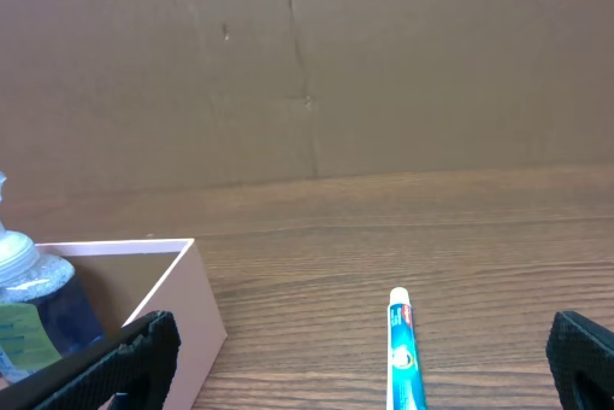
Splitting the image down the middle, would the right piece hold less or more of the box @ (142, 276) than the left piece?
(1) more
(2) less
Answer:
(2) less
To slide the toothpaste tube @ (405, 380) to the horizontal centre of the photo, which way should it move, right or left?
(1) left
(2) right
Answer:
(1) left
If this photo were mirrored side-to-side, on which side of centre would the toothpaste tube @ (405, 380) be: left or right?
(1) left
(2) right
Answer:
(1) left
